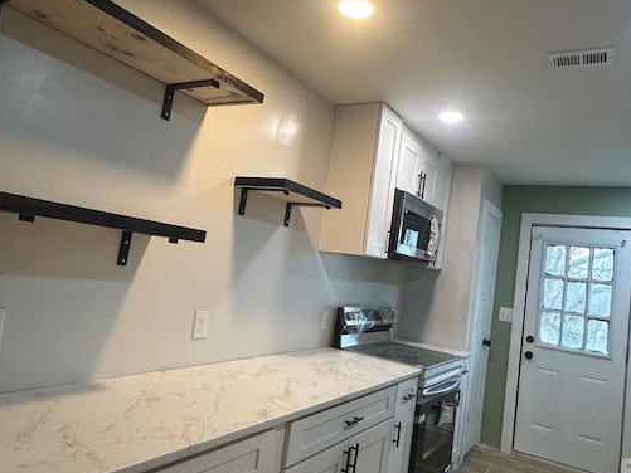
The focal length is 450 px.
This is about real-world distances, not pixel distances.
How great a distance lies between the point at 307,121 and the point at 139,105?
1.05 metres

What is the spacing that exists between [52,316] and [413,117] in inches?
82.9

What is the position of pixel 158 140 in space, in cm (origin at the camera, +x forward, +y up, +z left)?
(175, 36, 59)

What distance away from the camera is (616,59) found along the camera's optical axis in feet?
5.62

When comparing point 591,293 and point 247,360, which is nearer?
point 247,360

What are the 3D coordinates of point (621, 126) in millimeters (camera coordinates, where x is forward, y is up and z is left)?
(2341, 598, -1663)

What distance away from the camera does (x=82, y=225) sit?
154 cm

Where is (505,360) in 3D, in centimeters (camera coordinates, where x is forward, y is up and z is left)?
(395, -111, -170)

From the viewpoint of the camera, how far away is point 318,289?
2.68 m

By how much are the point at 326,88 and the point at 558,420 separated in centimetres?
331

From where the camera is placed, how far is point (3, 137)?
4.39 feet

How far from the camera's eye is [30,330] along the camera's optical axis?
4.68 ft

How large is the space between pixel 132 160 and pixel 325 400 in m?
1.13

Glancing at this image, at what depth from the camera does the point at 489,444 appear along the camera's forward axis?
3.95 meters

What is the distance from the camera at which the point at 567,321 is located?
376cm

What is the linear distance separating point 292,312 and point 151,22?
60.0 inches

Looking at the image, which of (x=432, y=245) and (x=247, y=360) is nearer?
(x=247, y=360)

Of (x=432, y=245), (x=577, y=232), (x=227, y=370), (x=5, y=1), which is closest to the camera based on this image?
(x=5, y=1)

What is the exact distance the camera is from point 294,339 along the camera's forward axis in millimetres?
2515

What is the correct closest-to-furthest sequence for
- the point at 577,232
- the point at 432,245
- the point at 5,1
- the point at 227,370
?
the point at 5,1 < the point at 227,370 < the point at 432,245 < the point at 577,232

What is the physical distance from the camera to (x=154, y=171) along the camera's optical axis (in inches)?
68.6

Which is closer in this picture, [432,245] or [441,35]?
[441,35]

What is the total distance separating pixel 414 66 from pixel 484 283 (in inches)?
91.3
